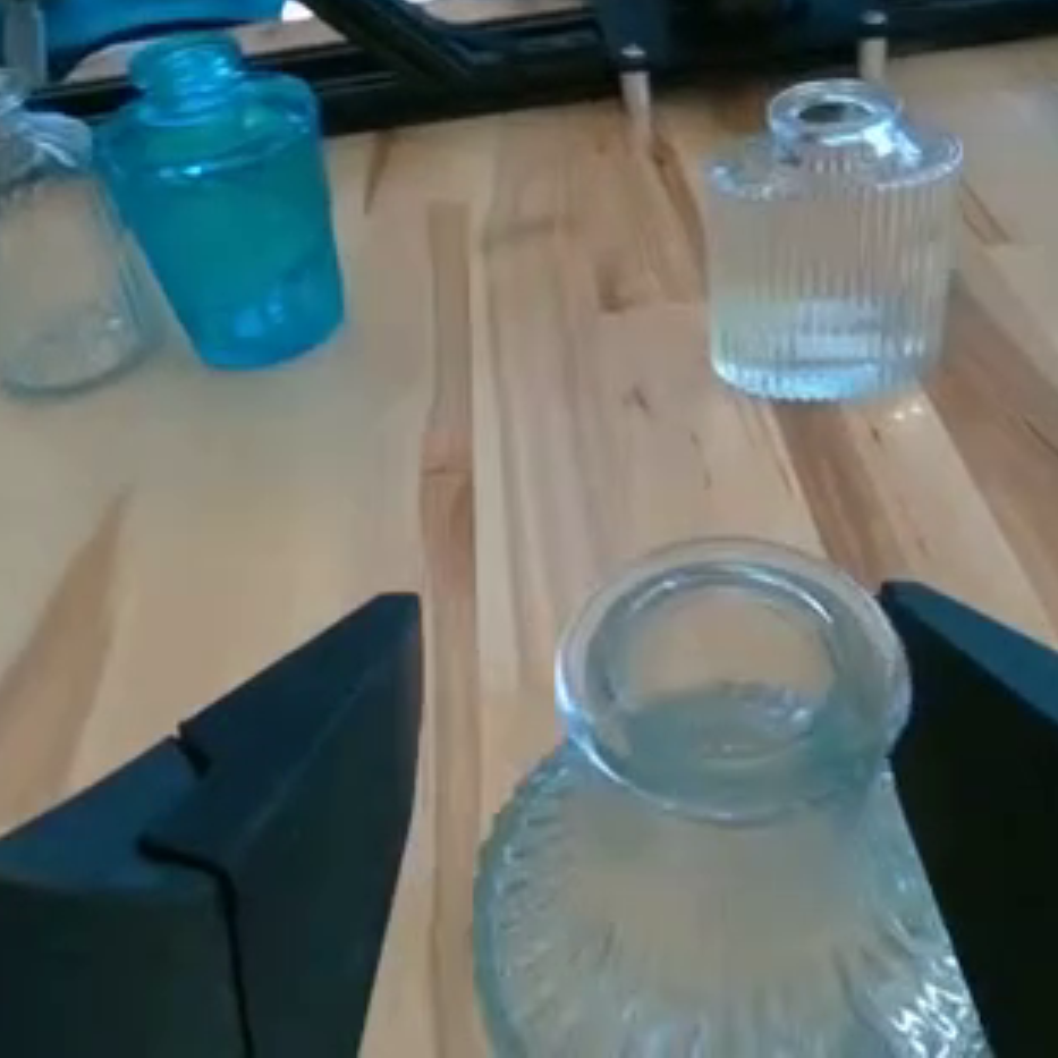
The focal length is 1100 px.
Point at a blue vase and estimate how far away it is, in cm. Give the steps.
Location: (212, 141)
Endpoints: (192, 34), (241, 364)
Apparent span = sqrt((241 - 192)**2 + (364 - 34)**2) = 334 px
Real span ~ 10.4 cm
Depth = focal length * real span / apparent span = 1100 * 10.4 / 334 = 34.3 cm
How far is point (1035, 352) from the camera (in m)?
0.328
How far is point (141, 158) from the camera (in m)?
0.326
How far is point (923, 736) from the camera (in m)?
0.092
